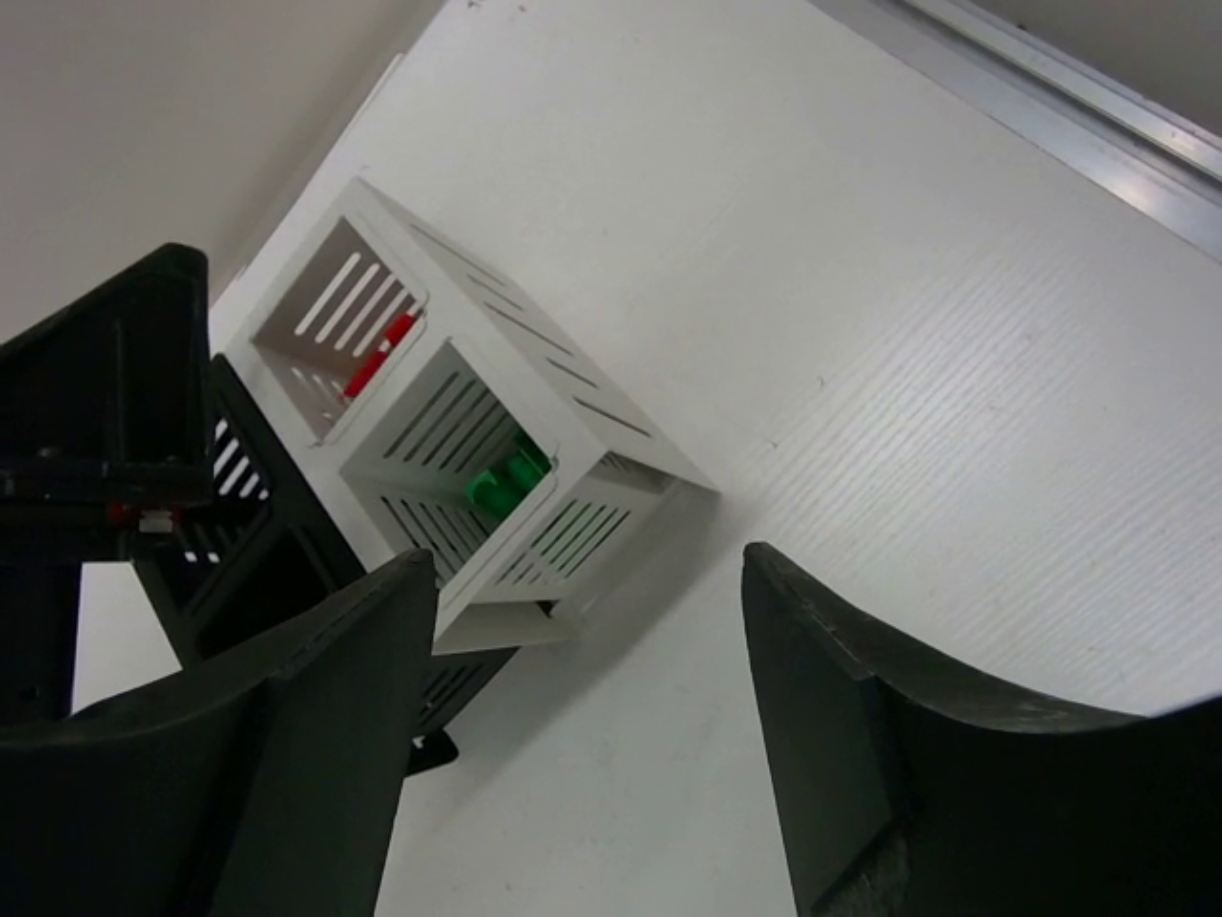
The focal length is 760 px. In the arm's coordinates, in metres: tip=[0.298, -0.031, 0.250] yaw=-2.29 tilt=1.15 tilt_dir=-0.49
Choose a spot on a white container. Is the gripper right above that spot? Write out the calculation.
White container: at (485, 367)
Spot straight below the gripper: (832, 598)
Gap right in the picture ≈ -0.096 m
Gap up in the picture ≈ 0.086 m
Picture right, in the arm's axes = (cos(yaw), sin(yaw)) = (cos(-2.29), sin(-2.29)) = (-0.659, -0.752)
Picture up, in the arm's axes = (-sin(yaw), cos(yaw)) = (0.752, -0.659)
Move = gap right * picture right + gap up * picture up = -0.096 * (-0.659, -0.752) + 0.086 * (0.752, -0.659) = (0.128, 0.016) m
Target = tip + move = (0.298, -0.031) + (0.128, 0.016) = (0.426, -0.015) m
Length of the move = sqrt(0.128^2 + 0.016^2) = 0.129 m
Lined up (within 0.02 m)? 0.129 >= 0.02, so no
